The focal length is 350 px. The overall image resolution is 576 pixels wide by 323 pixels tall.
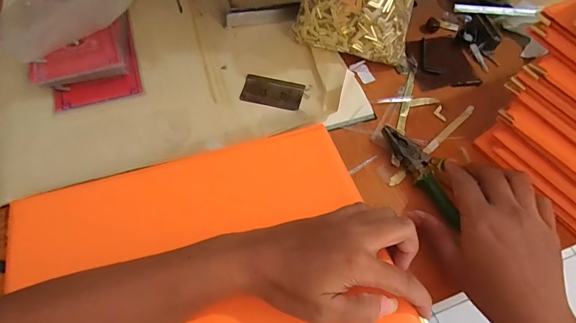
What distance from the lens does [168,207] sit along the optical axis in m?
0.371

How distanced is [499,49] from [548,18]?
0.738 feet

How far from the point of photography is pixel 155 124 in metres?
0.415

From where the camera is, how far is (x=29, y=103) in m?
0.414

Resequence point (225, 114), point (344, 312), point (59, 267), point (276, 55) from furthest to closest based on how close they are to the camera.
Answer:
point (276, 55)
point (225, 114)
point (59, 267)
point (344, 312)

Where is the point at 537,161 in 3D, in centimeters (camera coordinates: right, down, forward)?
(27.5, 0.0, 38.1)

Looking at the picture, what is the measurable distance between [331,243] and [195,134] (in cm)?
22.3

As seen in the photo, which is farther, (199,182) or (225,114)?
(225,114)

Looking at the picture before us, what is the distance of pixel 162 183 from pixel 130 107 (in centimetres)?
11.9

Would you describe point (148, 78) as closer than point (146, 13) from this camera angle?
Yes

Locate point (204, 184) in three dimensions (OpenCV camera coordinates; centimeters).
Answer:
(-9.2, 2.5, 38.3)

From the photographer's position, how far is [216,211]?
1.221 feet

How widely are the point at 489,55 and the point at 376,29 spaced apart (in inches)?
8.53

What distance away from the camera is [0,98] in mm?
425

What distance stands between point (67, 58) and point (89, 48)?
2.9 centimetres

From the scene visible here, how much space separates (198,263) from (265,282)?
5.5 centimetres

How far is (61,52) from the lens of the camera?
0.432 metres

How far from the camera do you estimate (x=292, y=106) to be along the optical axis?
0.449 meters

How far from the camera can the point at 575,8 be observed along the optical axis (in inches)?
12.77

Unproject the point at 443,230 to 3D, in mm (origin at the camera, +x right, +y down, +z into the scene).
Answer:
(152, 67, 338)

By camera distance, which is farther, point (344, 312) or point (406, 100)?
point (406, 100)

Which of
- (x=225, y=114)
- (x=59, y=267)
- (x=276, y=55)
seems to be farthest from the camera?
(x=276, y=55)

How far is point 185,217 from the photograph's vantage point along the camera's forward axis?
1.216 ft
